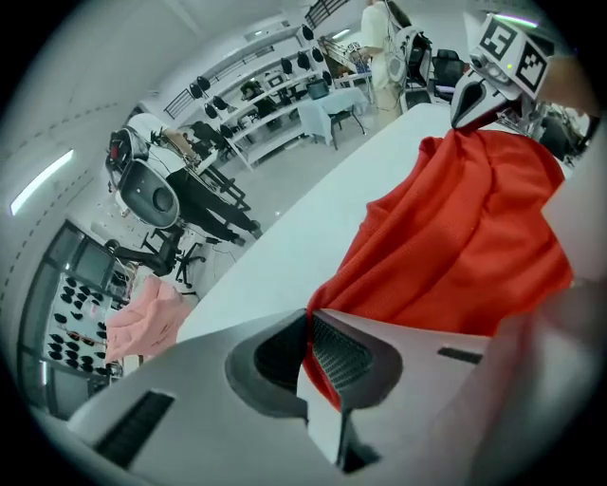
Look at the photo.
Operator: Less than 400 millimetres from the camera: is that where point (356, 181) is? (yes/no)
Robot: yes
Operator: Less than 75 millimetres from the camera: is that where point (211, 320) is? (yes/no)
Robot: no
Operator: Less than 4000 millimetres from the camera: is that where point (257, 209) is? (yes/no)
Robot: yes
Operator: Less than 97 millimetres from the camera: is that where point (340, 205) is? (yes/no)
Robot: no
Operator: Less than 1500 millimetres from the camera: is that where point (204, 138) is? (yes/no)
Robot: no
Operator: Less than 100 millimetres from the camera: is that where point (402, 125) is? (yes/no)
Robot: no
